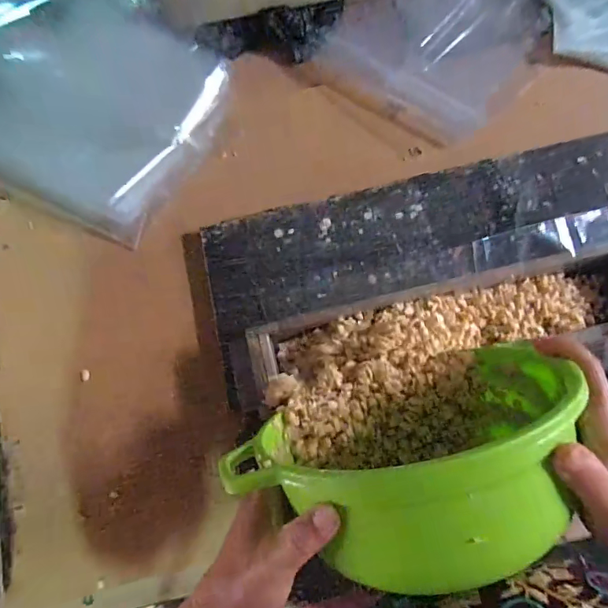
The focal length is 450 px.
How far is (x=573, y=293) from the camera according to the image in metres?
0.45

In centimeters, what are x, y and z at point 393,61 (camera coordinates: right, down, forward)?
(11.7, -31.2, 60.6)

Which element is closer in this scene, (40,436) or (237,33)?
(40,436)

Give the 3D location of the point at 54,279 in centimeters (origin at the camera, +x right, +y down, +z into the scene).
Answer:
(-27.1, -2.6, 50.5)

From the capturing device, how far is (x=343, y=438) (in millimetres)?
341

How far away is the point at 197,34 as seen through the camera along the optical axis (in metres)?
0.63

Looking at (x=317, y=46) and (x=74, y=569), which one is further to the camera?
(x=317, y=46)

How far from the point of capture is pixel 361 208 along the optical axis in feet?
1.68

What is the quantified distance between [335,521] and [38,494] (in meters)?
0.36

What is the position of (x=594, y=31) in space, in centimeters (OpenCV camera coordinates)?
(35.9, -33.5, 57.2)

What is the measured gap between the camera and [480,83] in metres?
0.59

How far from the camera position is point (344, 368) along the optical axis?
0.39 m

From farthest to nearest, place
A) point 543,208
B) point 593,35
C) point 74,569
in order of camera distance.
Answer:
point 593,35 > point 543,208 > point 74,569

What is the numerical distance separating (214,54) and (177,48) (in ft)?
0.17

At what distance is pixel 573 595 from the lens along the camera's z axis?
8.15 inches

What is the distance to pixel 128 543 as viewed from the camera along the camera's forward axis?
42.3 centimetres

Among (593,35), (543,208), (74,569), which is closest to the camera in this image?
(74,569)

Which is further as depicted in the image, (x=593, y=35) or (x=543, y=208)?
(x=593, y=35)

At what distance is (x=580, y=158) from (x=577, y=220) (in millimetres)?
122

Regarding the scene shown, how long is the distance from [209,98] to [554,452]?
1.771 ft

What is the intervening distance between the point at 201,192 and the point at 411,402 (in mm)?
338

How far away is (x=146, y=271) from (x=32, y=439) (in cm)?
20.5

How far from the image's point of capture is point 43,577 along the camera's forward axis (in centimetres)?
41.3
